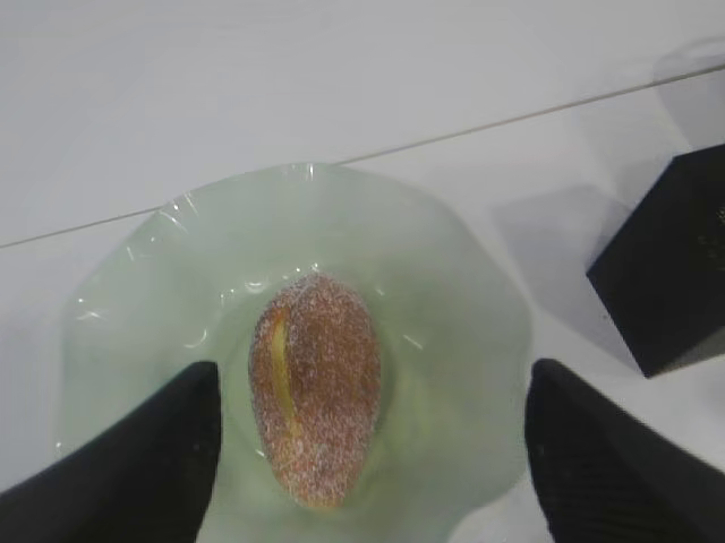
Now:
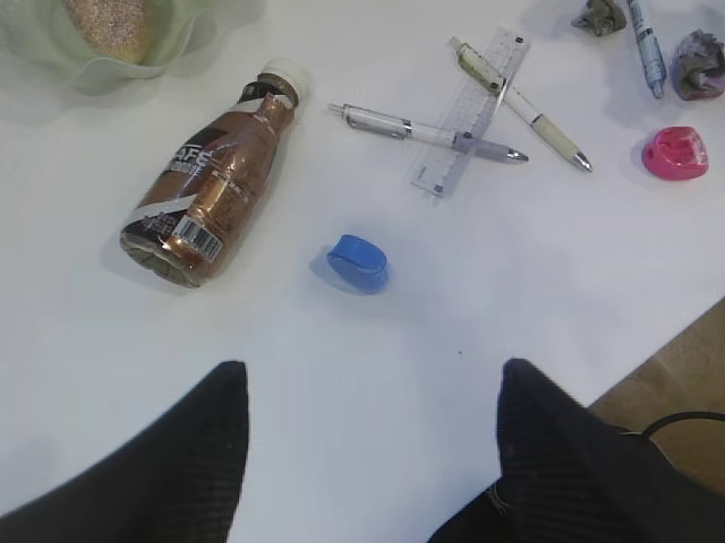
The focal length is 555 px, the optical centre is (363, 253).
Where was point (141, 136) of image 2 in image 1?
out of view
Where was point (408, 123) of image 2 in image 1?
out of view
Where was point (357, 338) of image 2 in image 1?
out of view
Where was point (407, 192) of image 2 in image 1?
out of view
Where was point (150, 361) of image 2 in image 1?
out of view
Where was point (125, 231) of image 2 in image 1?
out of view
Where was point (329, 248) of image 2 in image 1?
out of view
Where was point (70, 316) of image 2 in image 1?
out of view
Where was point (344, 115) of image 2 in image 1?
out of view
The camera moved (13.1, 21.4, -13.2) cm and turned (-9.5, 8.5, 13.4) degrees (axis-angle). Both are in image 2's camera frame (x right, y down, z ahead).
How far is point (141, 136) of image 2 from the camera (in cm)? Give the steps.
In image 1: out of view, so can't triangulate
Estimated depth ≈ 39.8 cm
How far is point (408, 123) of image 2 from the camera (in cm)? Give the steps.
In image 1: out of view, so can't triangulate
Estimated depth ≈ 40.4 cm
